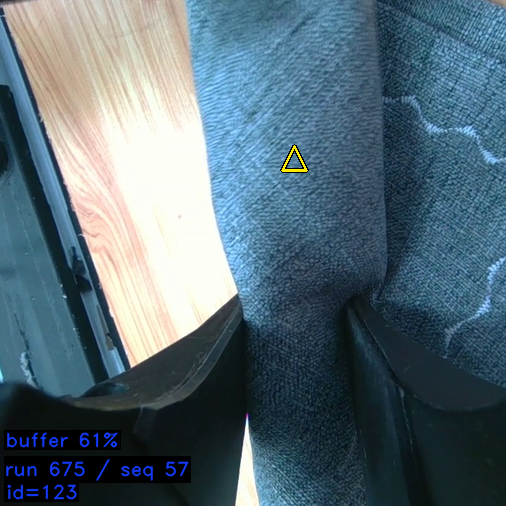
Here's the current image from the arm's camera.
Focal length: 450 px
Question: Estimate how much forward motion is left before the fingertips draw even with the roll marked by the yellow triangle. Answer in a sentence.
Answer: That'd be 0.010 m.

